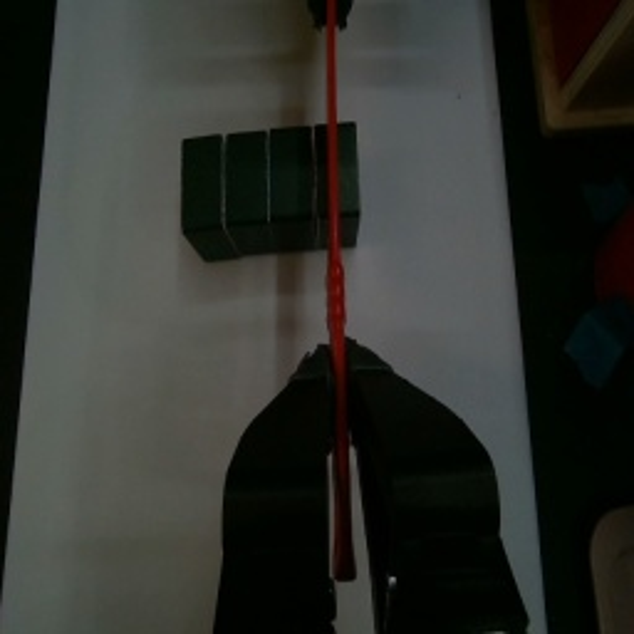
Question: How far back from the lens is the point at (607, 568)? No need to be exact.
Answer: approximately 19 centimeters

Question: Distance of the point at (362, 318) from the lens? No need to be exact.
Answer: approximately 21 centimeters

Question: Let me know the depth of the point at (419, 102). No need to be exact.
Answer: approximately 23 centimeters

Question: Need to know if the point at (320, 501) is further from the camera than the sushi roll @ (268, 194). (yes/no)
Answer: no

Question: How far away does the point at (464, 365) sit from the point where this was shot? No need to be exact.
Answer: approximately 21 centimeters

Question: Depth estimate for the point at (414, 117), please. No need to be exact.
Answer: approximately 23 centimeters

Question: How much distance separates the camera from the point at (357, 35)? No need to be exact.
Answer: approximately 24 centimeters

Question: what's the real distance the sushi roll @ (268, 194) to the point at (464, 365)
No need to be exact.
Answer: approximately 12 centimeters

